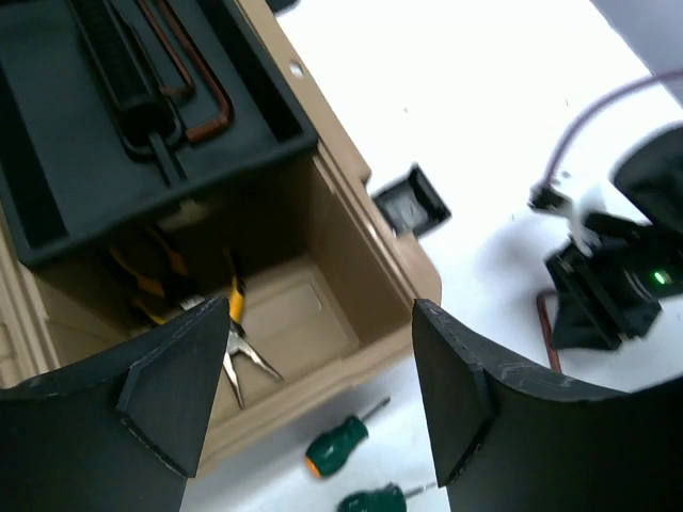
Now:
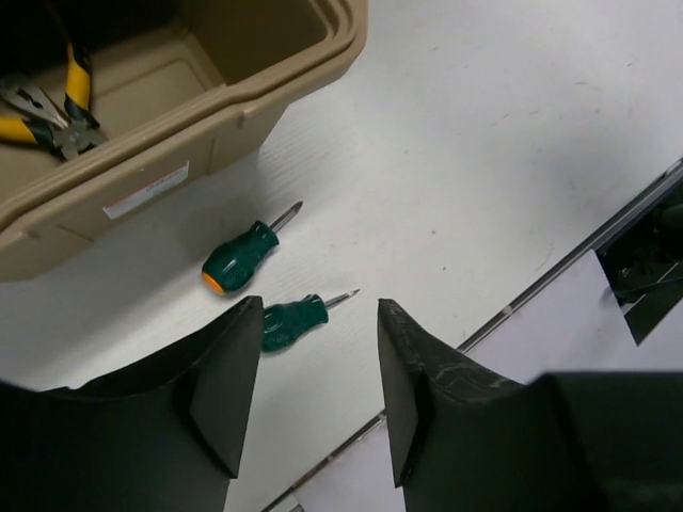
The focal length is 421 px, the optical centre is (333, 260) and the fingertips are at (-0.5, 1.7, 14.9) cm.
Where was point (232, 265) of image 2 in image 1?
[329, 452]
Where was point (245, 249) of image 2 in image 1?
[341, 439]
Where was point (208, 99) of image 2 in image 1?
[329, 375]
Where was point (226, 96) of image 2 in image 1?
[341, 375]
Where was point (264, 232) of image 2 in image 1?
[356, 424]
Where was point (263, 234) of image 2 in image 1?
[355, 426]
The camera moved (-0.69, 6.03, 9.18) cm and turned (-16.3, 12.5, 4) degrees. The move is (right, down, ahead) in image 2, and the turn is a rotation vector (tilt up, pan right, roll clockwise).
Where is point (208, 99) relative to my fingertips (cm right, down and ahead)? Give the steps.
In image 1: (329, 375)
Lens distortion: small
With the camera's turn undone = (329, 375) rotated by (16.3, -12.5, -4) degrees = (241, 257)
Parallax in y = 257 − 99 = 158 px
Pixels from centre = 257 − 260 = -3 px
Depth = (focal length × move down − pixels from centre × move ahead) ÷ parallax = (421 × 6.03 − (-3) × 9.18) ÷ 158 = (2538.63 − (-27.54)) ÷ 158 = 2566.17 ÷ 158 = 16.2 cm
Right of the camera = (x − centre x) × depth ÷ focal length = (208 − 333) × 16.2 ÷ 421 = -4.8 cm
Down from the camera = (y − centre y) × depth ÷ focal length = (99 − 260) × 16.2 ÷ 421 = -6.2 cm
From the fingertips = (right, down, depth) − fingertips = (-4.8, -6.2, 16.2) − (-0.5, 1.7, 14.9) = (-4.3, -7.9, 1.3) cm
Would the fingertips close on that exact spot? no
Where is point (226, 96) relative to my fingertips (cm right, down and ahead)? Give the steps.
In image 1: (341, 375)
Lens distortion: small
With the camera's turn undone = (341, 375) rotated by (16.3, -12.5, -4) degrees = (253, 255)
Parallax in y = 255 − 96 = 159 px
Pixels from centre = 255 − 260 = -5 px
Depth = (focal length × move down − pixels from centre × move ahead) ÷ parallax = (421 × 6.03 − (-5) × 9.18) ÷ 159 = (2538.63 − (-45.9)) ÷ 159 = 2584.53 ÷ 159 = 16.3 cm
Right of the camera = (x − centre x) × depth ÷ focal length = (226 − 333) × 16.3 ÷ 421 = -4.1 cm
Down from the camera = (y − centre y) × depth ÷ focal length = (96 − 260) × 16.3 ÷ 421 = -6.3 cm
From the fingertips = (right, down, depth) − fingertips = (-4.1, -6.3, 16.3) − (-0.5, 1.7, 14.9) = (-3.6, -8.0, 1.4) cm
Would the fingertips close on that exact spot? no
